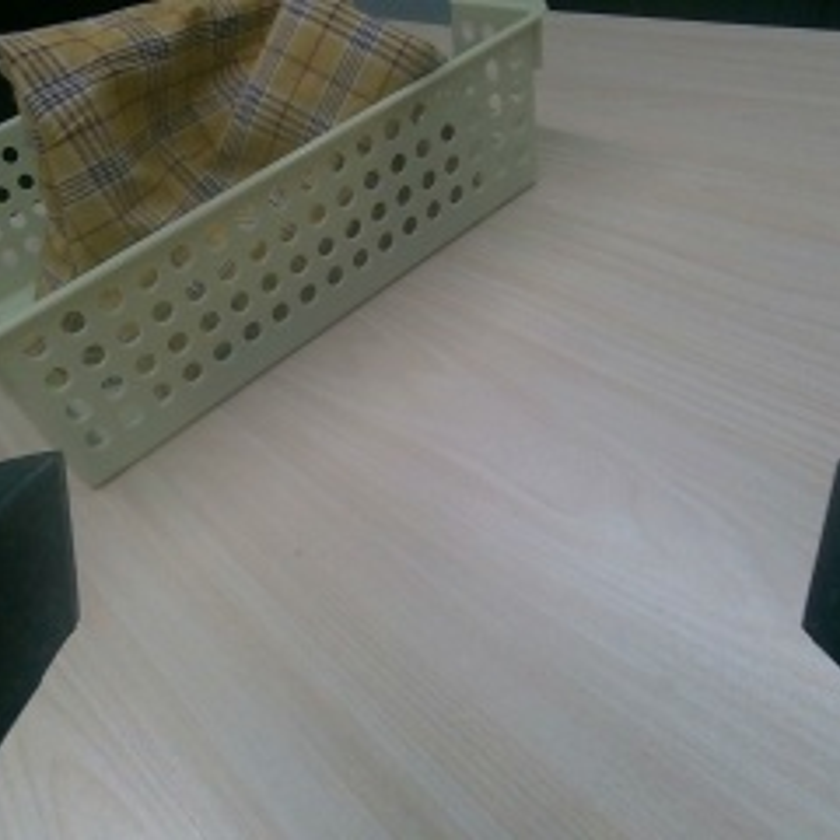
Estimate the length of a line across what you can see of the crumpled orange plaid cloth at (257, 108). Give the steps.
Actual size ≈ 15.6 cm
Edges: (40, 158), (432, 69)
Apparent size = √((432 − 40)² + (158 − 69)²) = 402 px
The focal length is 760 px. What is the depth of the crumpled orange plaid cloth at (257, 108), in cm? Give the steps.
Distance from the camera = focal length × actual size / apparent size = 760 × 15.6 / 402 = 29.5 cm
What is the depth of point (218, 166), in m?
0.327
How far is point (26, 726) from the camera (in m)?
0.235
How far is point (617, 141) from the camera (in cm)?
40.6
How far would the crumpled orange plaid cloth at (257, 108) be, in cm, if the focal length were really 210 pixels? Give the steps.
Distance from the camera = focal length × actual size / apparent size = 210 × 15.6 / 402 = 8.1 cm
